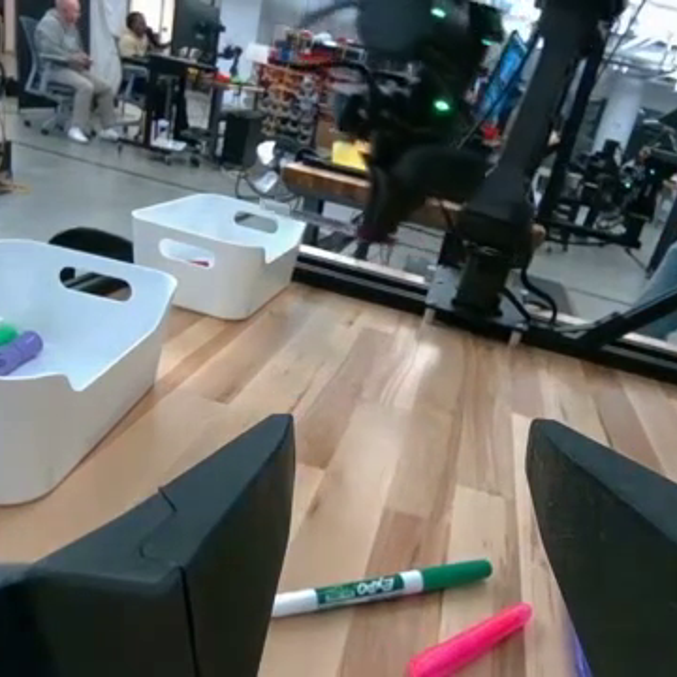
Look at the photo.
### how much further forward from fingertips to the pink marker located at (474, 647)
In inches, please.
5.1

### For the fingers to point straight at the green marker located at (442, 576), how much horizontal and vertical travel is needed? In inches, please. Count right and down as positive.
[1.1, 7.0]

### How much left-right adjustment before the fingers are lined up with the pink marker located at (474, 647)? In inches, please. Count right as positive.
1.6

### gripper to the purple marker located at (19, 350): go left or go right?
left

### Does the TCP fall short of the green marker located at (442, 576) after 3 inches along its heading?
yes

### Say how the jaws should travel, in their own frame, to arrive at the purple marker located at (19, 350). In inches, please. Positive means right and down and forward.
[-10.3, 3.8, 12.1]

